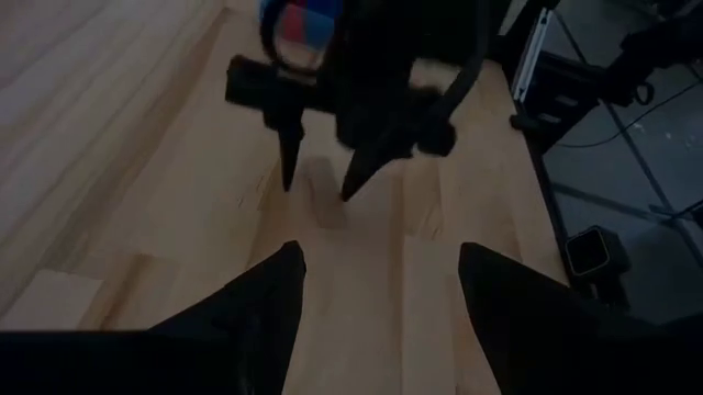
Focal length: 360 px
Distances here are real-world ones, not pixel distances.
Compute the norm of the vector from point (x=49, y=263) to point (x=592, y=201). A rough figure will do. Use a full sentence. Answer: Going straight from point (x=49, y=263) to point (x=592, y=201) covers 2518 millimetres.
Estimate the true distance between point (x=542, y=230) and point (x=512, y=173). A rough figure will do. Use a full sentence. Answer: Point (x=542, y=230) and point (x=512, y=173) are 88 millimetres apart.
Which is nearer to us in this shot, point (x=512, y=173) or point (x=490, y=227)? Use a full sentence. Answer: For point (x=512, y=173) versus point (x=490, y=227), closer to the camera is point (x=490, y=227).
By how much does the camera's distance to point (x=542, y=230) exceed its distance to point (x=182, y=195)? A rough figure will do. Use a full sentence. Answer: Compared with point (x=182, y=195), point (x=542, y=230) is farther from the lens by 110 millimetres.
